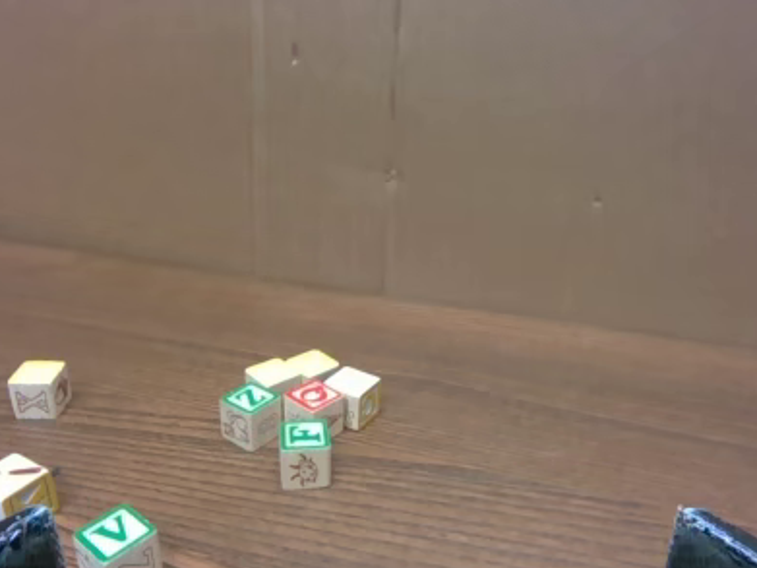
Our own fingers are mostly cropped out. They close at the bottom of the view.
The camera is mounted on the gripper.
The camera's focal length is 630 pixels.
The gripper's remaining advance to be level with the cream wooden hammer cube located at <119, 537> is 0.158 m.
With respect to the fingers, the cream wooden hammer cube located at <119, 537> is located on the left.
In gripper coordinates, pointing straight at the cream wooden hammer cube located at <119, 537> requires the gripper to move down.
